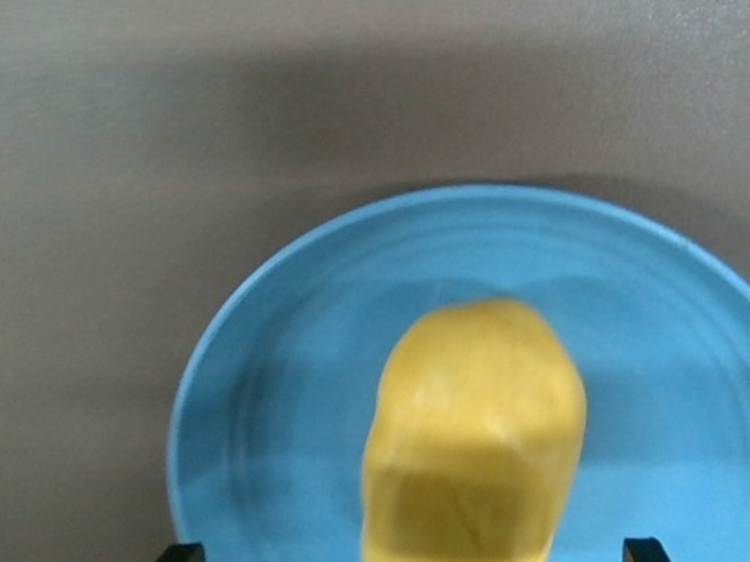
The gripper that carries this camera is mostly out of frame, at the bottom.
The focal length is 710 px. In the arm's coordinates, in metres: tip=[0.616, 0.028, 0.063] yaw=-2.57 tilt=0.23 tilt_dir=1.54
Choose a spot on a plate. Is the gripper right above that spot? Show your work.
Plate: pixel (710, 458)
Going straight down, the gripper lands at: (425, 521)
Offset right in the picture ≈ 0.079 m
Offset up in the picture ≈ -0.003 m
Picture right, in the arm's axes = (cos(yaw), sin(yaw)) = (cos(-2.57), sin(-2.57)) = (-0.841, -0.541)
Picture up, in the arm's axes = (-sin(yaw), cos(yaw)) = (0.541, -0.841)
Move = offset right × picture right + offset up × picture up = 0.079 × (-0.841, -0.541) + (-0.003) × (0.541, -0.841) = (-0.068, -0.040) m
Goal = tip + move = (0.616, 0.028) + (-0.068, -0.040) = (0.548, -0.012) m
Distance to move = √((-0.068)² + (-0.040)²) = 0.079 m
Lined up (within 0.02 m)? 0.079 ≥ 0.02, so no
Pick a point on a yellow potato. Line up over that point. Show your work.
Yellow potato: pixel (477, 437)
Going straight down, the gripper lands at: (425, 521)
Offset right in the picture ≈ 0.013 m
Offset up in the picture ≈ 0.025 m
Picture right, in the arm's axes = (cos(yaw), sin(yaw)) = (cos(-2.57), sin(-2.57)) = (-0.841, -0.541)
Picture up, in the arm's axes = (-sin(yaw), cos(yaw)) = (0.541, -0.841)
Move = offset right × picture right + offset up × picture up = 0.013 × (-0.841, -0.541) + 0.025 × (0.541, -0.841) = (0.003, -0.028) m
Goal = tip + move = (0.616, 0.028) + (0.003, -0.028) = (0.619, 0.000) m
Distance to move = √(0.003² + (-0.028)²) = 0.028 m
Already lined up (within 0.02 m)? 0.028 ≥ 0.02, so no
